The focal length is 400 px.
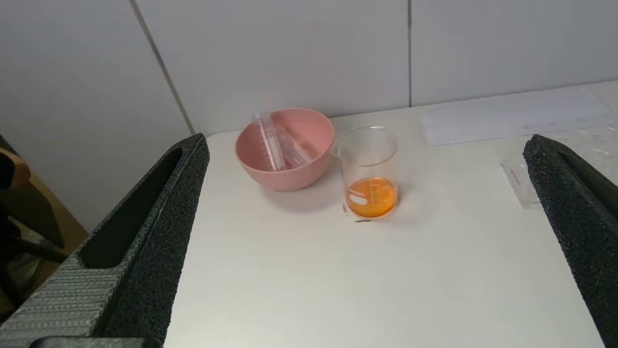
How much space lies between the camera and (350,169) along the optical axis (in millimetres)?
504

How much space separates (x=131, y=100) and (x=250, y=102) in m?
0.21

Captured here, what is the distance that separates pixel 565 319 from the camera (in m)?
0.41

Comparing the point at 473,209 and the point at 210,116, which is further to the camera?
the point at 210,116

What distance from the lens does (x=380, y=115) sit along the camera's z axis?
70.3cm

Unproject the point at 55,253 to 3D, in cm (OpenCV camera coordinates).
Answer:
(-82.0, 25.5, 135.7)

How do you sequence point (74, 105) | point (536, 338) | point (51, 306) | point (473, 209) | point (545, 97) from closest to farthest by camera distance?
point (51, 306) → point (536, 338) → point (473, 209) → point (545, 97) → point (74, 105)

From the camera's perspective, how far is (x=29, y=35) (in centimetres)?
64.3

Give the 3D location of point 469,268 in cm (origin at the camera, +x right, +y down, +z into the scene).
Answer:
(19.3, 11.4, 47.4)

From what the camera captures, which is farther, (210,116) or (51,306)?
(210,116)

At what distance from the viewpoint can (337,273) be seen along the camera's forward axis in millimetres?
506

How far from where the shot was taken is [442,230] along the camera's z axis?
51.8cm

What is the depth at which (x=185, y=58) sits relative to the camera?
64.8cm

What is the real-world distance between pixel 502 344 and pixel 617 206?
38.8cm

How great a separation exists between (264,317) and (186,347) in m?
0.09

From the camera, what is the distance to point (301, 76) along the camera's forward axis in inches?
26.50

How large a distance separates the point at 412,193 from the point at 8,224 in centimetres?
103.4

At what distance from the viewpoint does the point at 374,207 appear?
0.54 metres

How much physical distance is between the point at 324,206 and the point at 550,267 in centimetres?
29.8

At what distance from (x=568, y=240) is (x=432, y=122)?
0.59 m

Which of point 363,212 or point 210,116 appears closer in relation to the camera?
point 363,212

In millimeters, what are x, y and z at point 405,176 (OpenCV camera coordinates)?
(146, 3, 595)

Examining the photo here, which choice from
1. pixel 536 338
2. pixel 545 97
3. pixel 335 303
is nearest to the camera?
pixel 536 338
